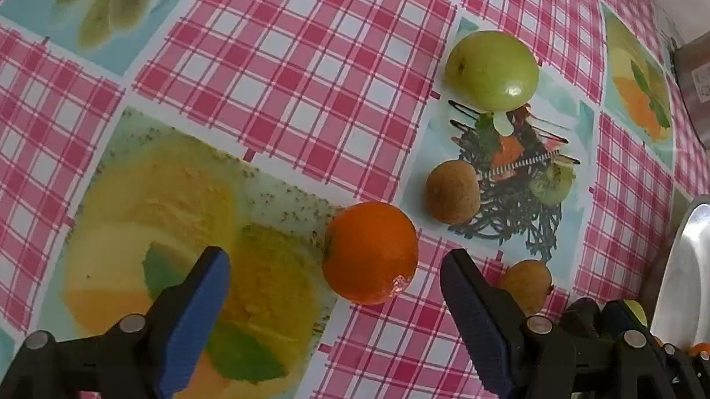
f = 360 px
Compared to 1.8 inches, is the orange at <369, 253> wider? Nope
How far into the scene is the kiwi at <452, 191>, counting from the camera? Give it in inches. 5.3 inches
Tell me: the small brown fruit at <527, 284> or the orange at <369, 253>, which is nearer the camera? The orange
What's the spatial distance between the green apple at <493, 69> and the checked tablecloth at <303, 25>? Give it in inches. 3.5 inches
